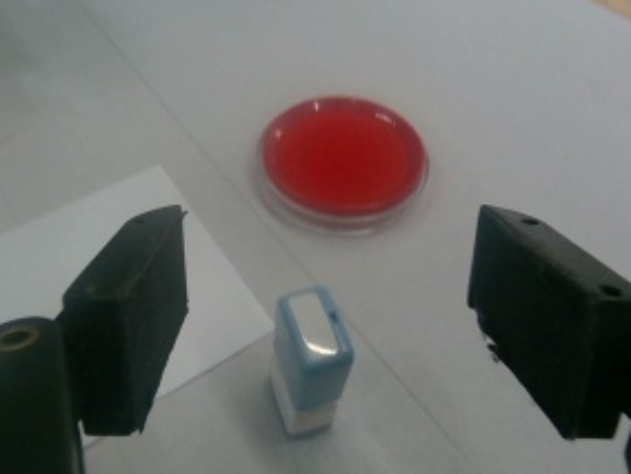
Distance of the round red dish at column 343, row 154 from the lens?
0.229m

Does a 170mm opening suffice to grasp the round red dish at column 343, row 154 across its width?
Yes

